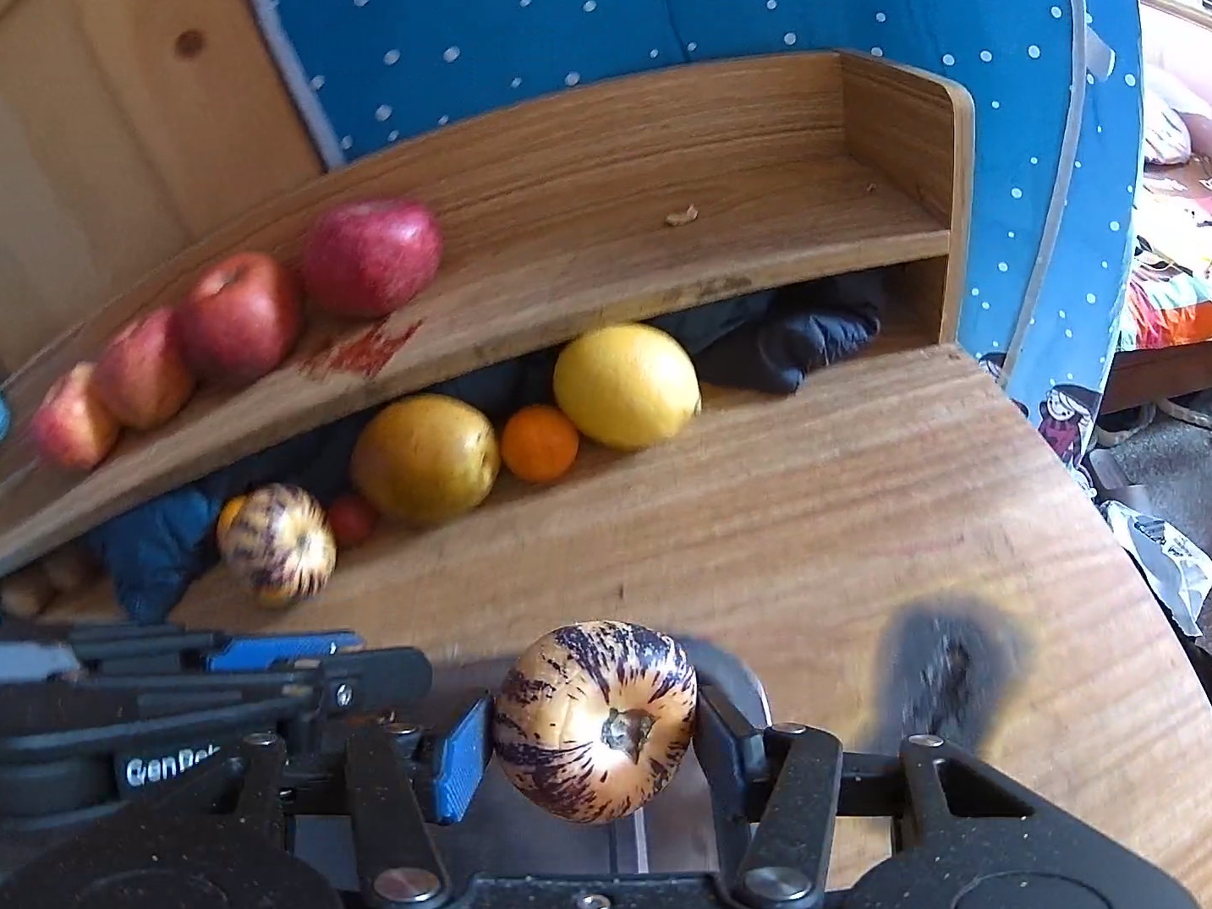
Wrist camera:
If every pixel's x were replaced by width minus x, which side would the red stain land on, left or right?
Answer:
right
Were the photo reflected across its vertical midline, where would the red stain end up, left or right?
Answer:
right
